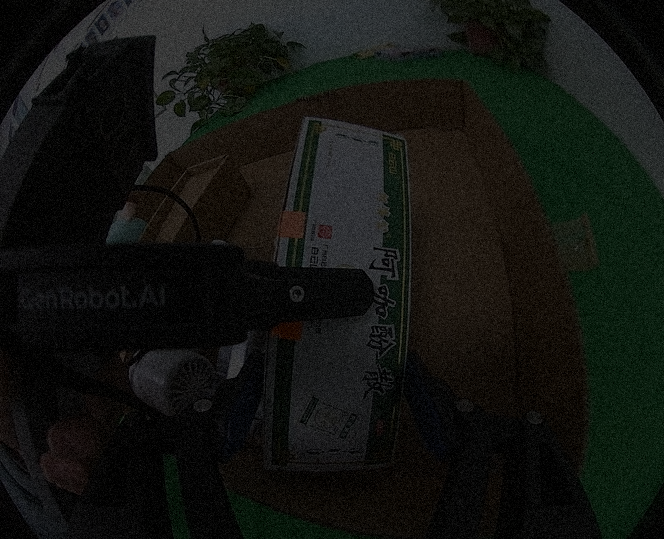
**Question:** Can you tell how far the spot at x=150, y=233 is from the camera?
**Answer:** Roughly 25.2 cm.

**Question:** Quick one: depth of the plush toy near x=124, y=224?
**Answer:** It's roughly 23.4 cm from the lens.

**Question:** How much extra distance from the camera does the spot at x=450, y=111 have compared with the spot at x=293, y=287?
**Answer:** 16.6 cm behind.

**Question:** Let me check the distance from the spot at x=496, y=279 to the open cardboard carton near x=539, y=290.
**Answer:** I get 5.5 cm.

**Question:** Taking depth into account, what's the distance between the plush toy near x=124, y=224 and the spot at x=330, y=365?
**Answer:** About 31.3 cm, straight-line.

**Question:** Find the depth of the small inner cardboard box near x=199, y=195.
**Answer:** That's 23.6 cm.

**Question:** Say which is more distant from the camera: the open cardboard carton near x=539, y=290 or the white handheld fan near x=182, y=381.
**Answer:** That would be the white handheld fan.

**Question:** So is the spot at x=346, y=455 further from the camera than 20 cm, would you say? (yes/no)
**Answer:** no

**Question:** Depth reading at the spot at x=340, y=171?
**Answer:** About 11.8 cm from the camera.

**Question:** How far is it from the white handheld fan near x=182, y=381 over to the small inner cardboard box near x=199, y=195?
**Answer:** It comes to 19.0 cm.

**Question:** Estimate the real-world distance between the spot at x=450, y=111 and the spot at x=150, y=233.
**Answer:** I get 41.1 cm.

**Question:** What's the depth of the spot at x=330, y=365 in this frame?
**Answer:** The spot at x=330, y=365 sits about 10.5 cm away.

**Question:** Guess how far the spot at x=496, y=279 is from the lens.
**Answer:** I'd say 17.0 cm.

